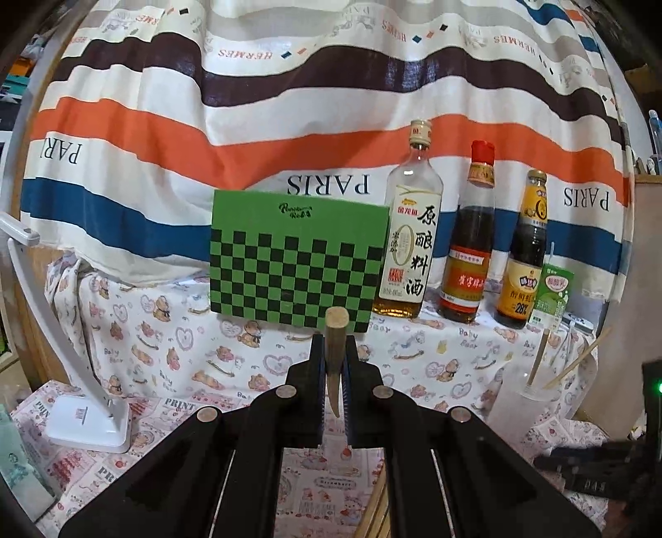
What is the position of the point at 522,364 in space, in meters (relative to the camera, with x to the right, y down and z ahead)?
(0.309, 0.141, 0.301)

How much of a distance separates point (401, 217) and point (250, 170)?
0.198m

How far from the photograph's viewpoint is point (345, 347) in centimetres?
10.7

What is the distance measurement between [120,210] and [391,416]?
38.2 cm

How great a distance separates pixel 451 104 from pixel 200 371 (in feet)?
1.678

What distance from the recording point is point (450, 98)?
26.5 cm

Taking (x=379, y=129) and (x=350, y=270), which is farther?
(x=379, y=129)

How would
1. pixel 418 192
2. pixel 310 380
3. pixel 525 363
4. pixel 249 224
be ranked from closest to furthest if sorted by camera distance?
1. pixel 310 380
2. pixel 249 224
3. pixel 418 192
4. pixel 525 363

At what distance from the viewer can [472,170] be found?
0.943 feet

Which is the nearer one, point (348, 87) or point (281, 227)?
point (281, 227)

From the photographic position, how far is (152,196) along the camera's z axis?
0.258 metres

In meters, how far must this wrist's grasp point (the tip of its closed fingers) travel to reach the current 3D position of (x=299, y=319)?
0.134

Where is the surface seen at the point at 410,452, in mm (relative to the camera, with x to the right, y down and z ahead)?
(21, 46, 52)

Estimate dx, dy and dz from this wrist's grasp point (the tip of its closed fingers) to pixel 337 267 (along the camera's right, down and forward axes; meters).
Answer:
(0.008, -0.043, 0.114)

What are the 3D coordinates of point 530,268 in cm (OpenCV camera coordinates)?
(29.2, -1.1, 28.5)

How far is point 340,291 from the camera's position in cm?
25.2

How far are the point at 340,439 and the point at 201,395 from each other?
0.202 meters

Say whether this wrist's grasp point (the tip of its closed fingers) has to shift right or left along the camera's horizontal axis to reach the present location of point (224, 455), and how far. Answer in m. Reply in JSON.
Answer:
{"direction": "left", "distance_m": 0.032}

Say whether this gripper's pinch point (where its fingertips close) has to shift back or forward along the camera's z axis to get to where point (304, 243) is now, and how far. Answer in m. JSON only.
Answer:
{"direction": "forward", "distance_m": 0.108}

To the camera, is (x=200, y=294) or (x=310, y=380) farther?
(x=200, y=294)

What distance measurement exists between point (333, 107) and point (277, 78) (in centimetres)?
9.4

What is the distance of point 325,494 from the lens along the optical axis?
187 mm

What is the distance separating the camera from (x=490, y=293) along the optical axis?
0.365m

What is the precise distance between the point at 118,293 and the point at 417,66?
58.0 cm

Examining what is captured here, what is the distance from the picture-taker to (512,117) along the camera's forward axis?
0.836 ft

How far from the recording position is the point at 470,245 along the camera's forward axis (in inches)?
11.68

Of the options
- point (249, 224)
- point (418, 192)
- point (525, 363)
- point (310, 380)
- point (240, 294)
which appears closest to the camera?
point (310, 380)
